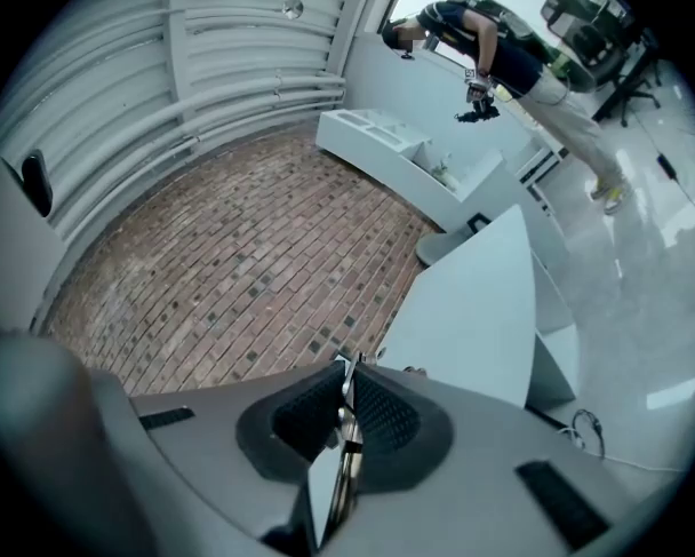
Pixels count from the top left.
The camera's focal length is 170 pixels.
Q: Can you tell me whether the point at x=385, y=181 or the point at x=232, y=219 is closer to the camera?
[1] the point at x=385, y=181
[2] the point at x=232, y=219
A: 2
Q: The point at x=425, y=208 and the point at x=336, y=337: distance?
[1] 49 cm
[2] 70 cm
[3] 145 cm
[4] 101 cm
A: 4
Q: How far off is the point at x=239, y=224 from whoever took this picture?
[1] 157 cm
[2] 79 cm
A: 2
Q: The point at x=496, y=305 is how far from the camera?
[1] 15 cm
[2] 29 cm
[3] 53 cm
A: 2
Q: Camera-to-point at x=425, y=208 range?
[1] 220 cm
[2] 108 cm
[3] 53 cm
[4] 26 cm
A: 2
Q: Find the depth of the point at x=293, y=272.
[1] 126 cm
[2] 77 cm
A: 2
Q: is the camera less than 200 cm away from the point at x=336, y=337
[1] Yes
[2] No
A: 1
